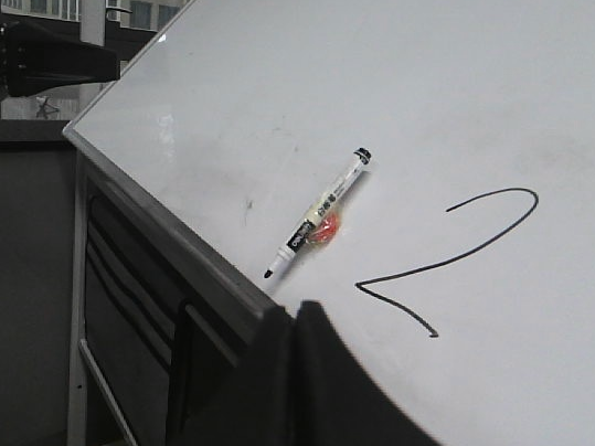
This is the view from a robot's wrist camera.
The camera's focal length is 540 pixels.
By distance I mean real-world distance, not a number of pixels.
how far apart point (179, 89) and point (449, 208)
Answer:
~0.499 metres.
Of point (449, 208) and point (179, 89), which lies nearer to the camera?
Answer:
Point (449, 208).
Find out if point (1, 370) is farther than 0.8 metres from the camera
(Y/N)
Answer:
Y.
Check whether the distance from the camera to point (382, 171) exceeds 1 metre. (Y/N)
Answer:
N.
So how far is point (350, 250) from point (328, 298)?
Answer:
~0.044 metres.
